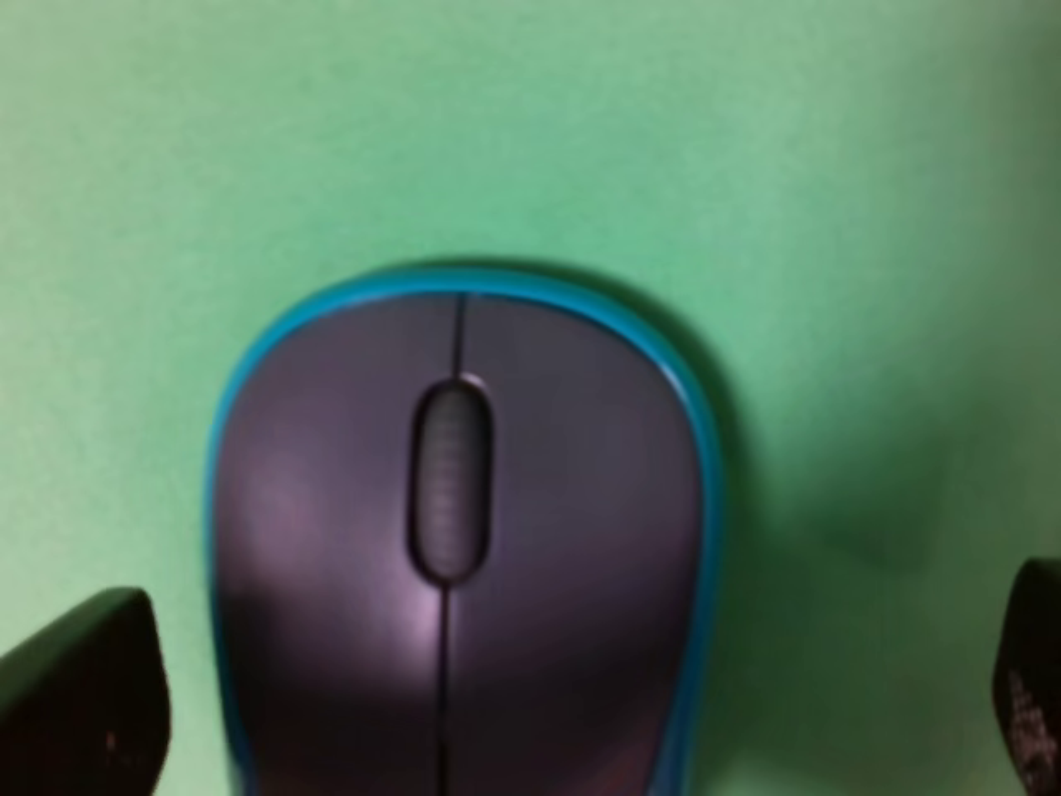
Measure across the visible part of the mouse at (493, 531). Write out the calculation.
Actual size ~ 5.9 cm
Opposite edges: (206, 531), (720, 531)
Size in the image = 720 - 206 = 514 px
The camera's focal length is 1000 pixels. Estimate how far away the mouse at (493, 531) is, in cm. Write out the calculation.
Depth = focal length * actual size / size in the image = 1000 * 5.9 / 514 = 11.5 cm
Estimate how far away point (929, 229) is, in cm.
12.5
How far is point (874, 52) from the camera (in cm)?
11.8
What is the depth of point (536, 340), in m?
0.11
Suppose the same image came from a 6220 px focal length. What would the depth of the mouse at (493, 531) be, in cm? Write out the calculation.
Depth = focal length * actual size / size in the image = 6220 * 5.9 / 514 = 71.4 cm
